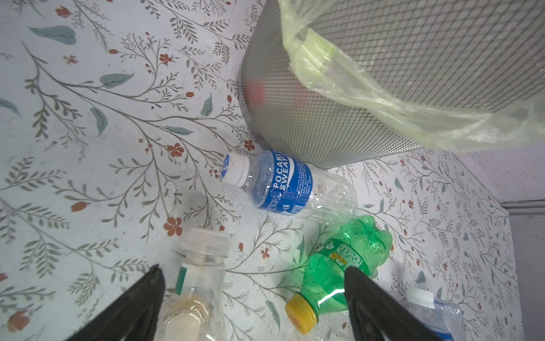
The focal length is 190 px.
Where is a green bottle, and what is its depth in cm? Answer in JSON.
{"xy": [339, 274], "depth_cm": 20.2}
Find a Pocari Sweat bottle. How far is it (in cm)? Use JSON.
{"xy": [282, 184], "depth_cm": 18.4}
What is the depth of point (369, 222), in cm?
24.8
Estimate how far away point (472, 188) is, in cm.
48.7
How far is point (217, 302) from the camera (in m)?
0.19
